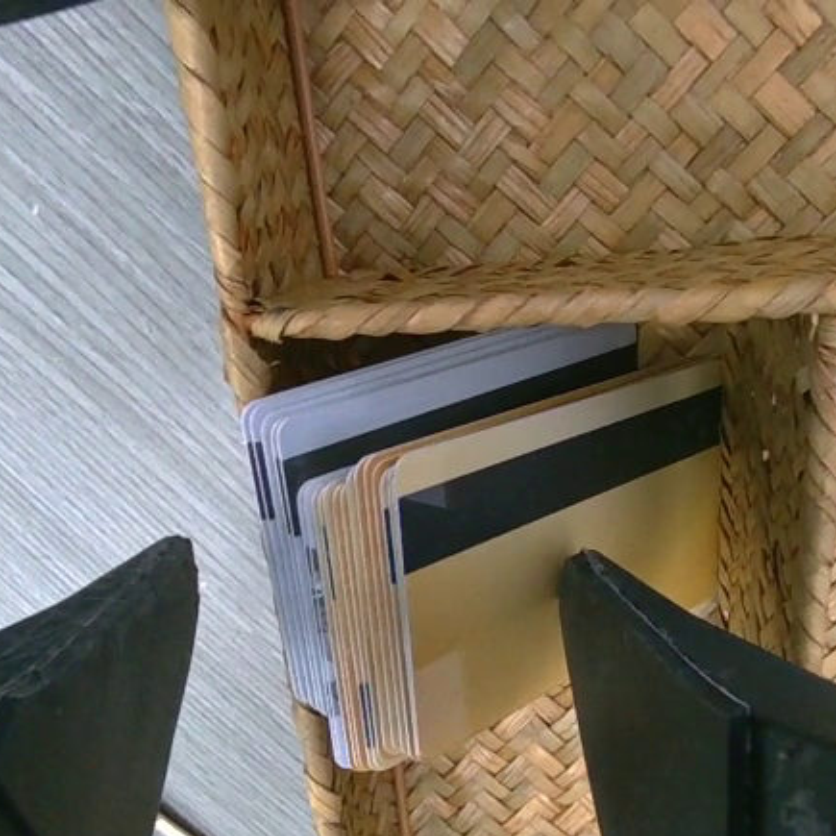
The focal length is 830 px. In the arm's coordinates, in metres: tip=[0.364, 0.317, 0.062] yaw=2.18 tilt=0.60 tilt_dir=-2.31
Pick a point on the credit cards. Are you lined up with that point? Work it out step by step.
Credit cards: at (477, 539)
Going straight down, the gripper lands at: (375, 558)
Error right in the picture ≈ 0.018 m
Error up in the picture ≈ 0.008 m
Picture right, in the arm's axes = (cos(yaw), sin(yaw)) = (cos(2.18), sin(2.18)) = (-0.572, 0.820)
Picture up, in the arm's axes = (-sin(yaw), cos(yaw)) = (-0.820, -0.572)
Move = error right × picture right + error up × picture up = 0.018 × (-0.572, 0.820) + 0.008 × (-0.820, -0.572) = (-0.017, 0.010) m
Goal = tip + move = (0.364, 0.317) + (-0.017, 0.010) = (0.347, 0.327) m
Length of the move = √((-0.017)² + 0.010²) = 0.01972 m
Lined up (within 0.02 m)? 0.01972 < 0.02, so yes
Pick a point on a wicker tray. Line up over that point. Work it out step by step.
Wicker tray: at (650, 135)
Going straight down, the gripper lands at: (375, 558)
Error right in the picture ≈ 0.047 m
Error up in the picture ≈ 0.074 m
Picture right, in the arm's axes = (cos(yaw), sin(yaw)) = (cos(2.18), sin(2.18)) = (-0.572, 0.820)
Picture up, in the arm's axes = (-sin(yaw), cos(yaw)) = (-0.820, -0.572)
Move = error right × picture right + error up × picture up = 0.047 × (-0.572, 0.820) + 0.074 × (-0.820, -0.572) = (-0.088, -0.004) m
Goal = tip + move = (0.364, 0.317) + (-0.088, -0.004) = (0.276, 0.313) m
Length of the move = √((-0.088)² + (-0.004)²) = 0.088 m
Lined up before moving (within 0.02 m)? 0.088 ≥ 0.02, so no
